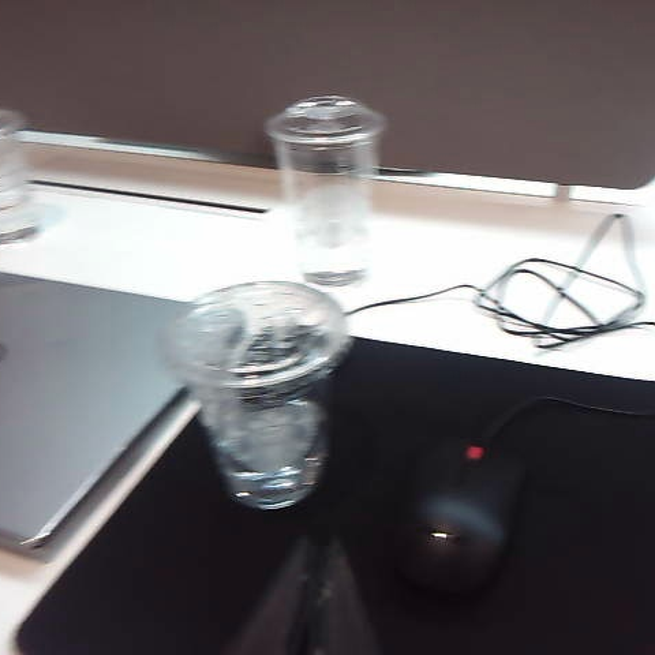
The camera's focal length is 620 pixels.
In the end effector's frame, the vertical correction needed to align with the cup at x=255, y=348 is 0.09 m down.
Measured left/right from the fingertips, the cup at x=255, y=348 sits 0.06 m left.
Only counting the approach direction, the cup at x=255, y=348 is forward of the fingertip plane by 0.19 m.
